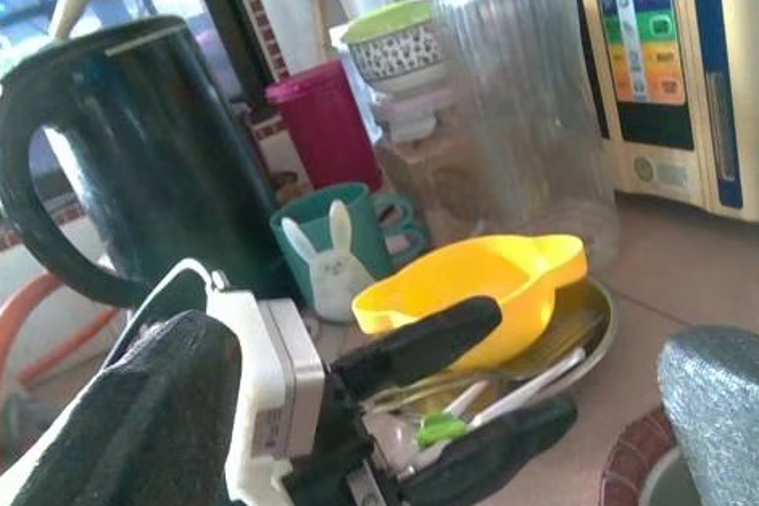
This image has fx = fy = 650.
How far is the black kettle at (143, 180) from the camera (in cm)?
49.2
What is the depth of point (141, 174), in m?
0.494
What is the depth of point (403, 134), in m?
0.498
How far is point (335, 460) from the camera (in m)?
0.232
